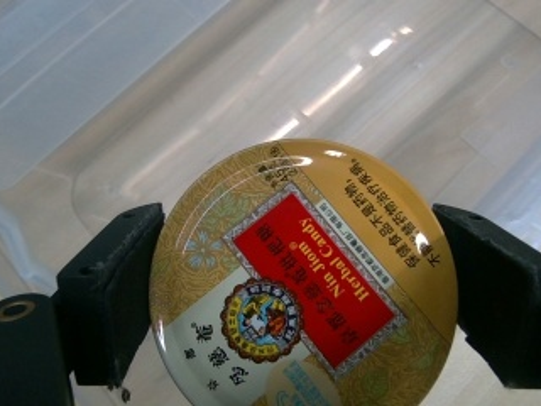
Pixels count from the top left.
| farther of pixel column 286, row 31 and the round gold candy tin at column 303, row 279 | Pixel column 286, row 31 |
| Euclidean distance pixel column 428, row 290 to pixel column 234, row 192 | 5 centimeters |
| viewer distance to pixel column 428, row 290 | 8 centimeters |
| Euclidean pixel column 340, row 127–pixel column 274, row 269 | 18 centimeters |
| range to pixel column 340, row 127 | 24 centimeters |
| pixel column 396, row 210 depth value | 8 centimeters |
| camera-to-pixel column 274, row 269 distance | 8 centimeters |
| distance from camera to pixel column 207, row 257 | 8 centimeters |
